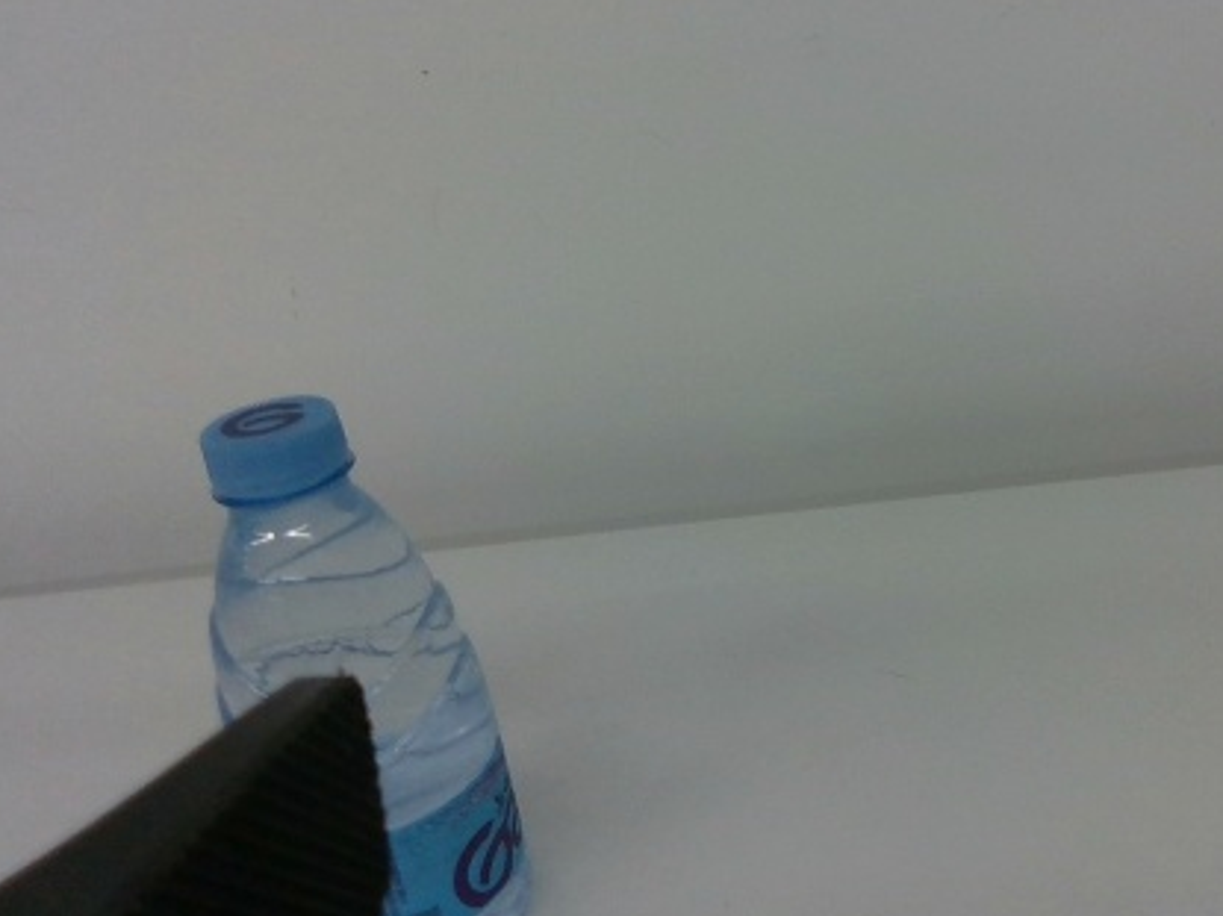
> Scanning the photo from top to bottom, do you reach the blue cap @ column 275, row 449 before the bottle @ column 334, row 608?
A) yes
B) no
A)
> If someone viewed this photo upside down, would the bottle @ column 334, row 608 look lower than the blue cap @ column 275, row 449 to them?
A) no
B) yes
A)
